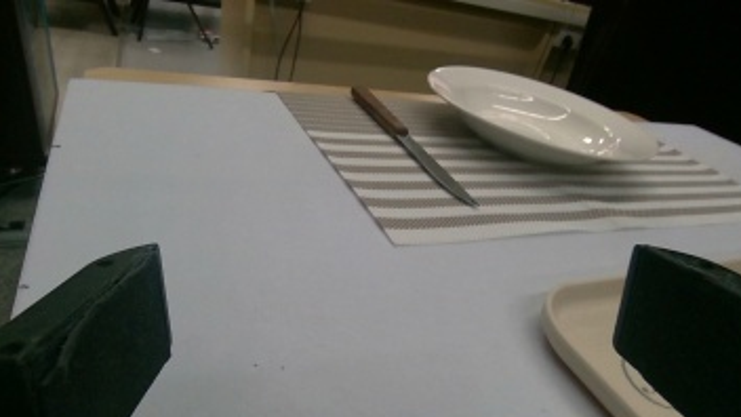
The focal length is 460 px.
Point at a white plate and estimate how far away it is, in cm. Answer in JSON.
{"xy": [539, 114], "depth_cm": 48.2}
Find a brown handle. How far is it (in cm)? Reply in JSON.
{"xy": [382, 116], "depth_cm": 39.6}
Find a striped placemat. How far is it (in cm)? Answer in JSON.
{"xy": [548, 194], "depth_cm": 35.2}
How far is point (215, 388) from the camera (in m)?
0.159
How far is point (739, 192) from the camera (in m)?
0.459
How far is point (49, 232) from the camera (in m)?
0.206
